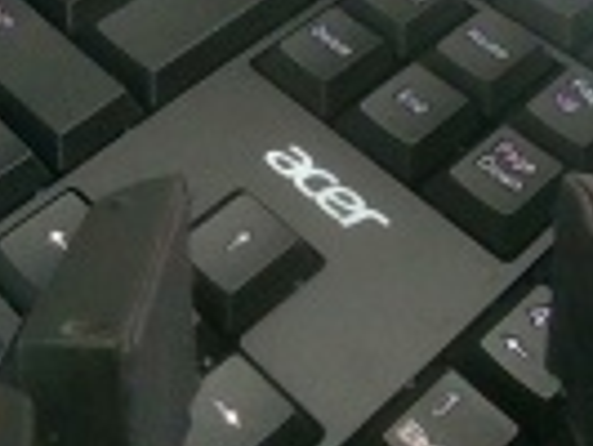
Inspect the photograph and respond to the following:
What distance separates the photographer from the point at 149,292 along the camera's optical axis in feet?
0.245

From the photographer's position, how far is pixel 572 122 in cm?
15.3

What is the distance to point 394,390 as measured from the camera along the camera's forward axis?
133mm

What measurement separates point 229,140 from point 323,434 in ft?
0.172

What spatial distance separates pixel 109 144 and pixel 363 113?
0.041m

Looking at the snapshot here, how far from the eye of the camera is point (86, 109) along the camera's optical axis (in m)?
0.158

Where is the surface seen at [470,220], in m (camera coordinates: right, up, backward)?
(0.026, 0.000, -0.147)

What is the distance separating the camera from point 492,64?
0.161m

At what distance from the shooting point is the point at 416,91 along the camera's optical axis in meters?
0.158

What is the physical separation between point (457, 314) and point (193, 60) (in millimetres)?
63

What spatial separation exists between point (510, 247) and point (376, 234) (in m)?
0.020

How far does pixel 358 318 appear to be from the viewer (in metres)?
0.139

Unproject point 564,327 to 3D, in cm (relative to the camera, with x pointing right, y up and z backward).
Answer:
(2.6, -1.0, -9.6)

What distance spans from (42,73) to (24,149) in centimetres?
1.6

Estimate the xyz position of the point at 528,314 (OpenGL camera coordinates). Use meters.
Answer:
(0.032, -0.013, -0.135)

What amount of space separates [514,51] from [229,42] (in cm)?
4.9

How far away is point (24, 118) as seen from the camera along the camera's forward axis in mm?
159

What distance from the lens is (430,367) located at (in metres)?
0.136
